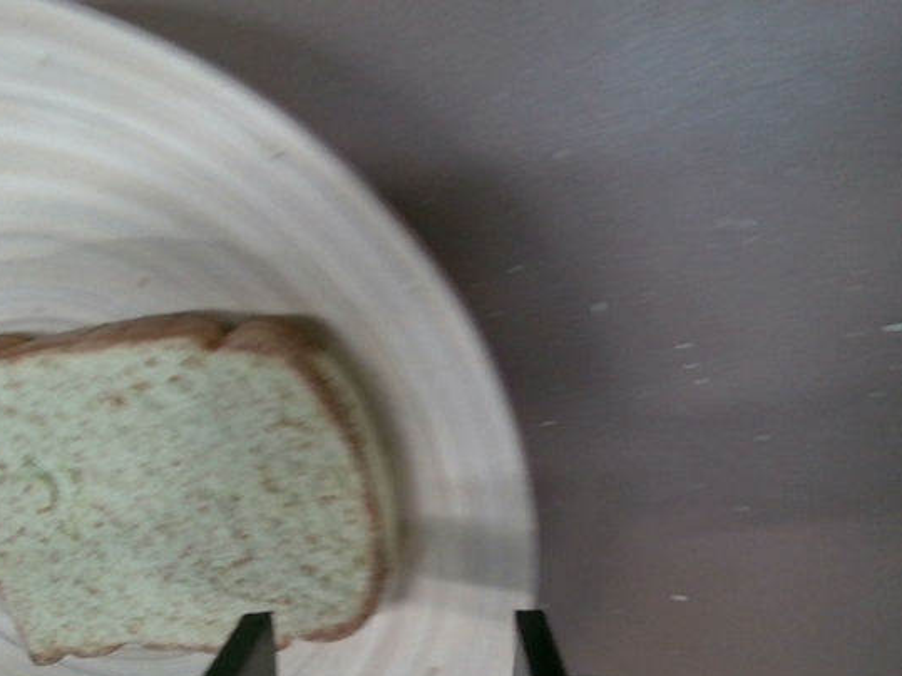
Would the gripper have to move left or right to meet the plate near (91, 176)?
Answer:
Left.
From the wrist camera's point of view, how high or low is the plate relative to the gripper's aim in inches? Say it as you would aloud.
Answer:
Up by five inches.
